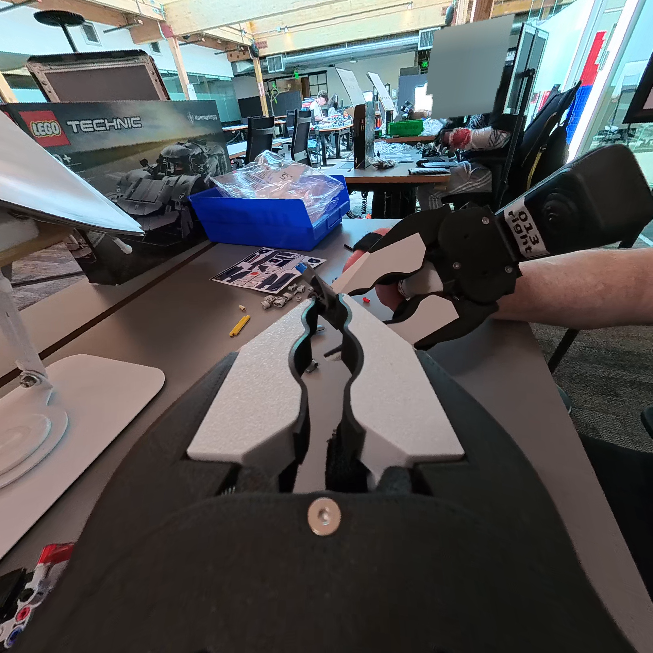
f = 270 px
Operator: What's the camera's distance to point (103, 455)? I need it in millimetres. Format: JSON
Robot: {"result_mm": 239}
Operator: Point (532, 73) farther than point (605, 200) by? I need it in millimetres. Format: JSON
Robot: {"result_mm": 1139}
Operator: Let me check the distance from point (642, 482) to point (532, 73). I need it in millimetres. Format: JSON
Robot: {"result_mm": 1742}
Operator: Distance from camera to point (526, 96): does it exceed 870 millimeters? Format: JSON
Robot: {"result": true}
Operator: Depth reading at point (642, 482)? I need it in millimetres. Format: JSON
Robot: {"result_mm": 323}
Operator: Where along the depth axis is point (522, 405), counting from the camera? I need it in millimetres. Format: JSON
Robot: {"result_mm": 246}
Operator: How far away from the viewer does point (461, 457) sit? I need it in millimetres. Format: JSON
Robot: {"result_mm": 63}
